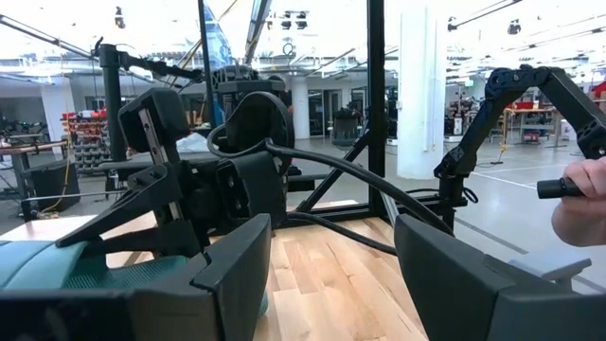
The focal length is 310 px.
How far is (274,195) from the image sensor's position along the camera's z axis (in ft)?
0.711

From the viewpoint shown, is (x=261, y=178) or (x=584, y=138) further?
(x=584, y=138)

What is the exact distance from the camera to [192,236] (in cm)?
22.1

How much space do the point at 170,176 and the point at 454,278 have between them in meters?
0.192

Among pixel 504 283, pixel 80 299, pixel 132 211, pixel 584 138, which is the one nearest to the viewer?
pixel 80 299

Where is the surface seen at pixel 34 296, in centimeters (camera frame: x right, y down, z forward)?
(-3.1, 1.4, 3.5)

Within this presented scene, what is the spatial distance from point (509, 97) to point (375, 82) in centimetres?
28.9

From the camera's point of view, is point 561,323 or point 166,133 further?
point 166,133

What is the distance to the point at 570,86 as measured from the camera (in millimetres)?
557

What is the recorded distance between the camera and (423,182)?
3692 mm

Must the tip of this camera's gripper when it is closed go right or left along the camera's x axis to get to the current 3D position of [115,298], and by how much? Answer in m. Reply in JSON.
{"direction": "left", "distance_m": 0.032}

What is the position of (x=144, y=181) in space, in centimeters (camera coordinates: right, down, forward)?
(-11.2, 0.5, 21.2)

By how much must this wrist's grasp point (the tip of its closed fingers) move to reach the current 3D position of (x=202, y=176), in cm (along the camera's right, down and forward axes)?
(-9.0, -1.7, 12.8)

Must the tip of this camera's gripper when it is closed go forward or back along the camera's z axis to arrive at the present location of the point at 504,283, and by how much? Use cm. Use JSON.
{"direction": "back", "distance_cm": 5.0}

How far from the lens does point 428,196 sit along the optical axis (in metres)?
0.858

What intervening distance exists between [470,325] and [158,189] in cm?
19.5

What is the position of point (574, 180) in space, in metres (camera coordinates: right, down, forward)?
(0.433, 0.011, 0.489)

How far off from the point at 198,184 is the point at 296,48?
16.310ft

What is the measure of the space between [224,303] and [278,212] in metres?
0.152

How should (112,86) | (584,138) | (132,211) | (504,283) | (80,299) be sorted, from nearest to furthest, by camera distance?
(80,299) → (504,283) → (132,211) → (584,138) → (112,86)

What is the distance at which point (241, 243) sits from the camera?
8.0cm

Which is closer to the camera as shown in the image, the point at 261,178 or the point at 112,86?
the point at 261,178

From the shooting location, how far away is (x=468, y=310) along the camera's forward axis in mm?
66

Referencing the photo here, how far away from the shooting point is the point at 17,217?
10.015 feet

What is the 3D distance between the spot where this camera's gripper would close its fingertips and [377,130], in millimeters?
702

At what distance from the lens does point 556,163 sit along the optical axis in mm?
4132

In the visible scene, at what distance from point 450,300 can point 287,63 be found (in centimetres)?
510.3
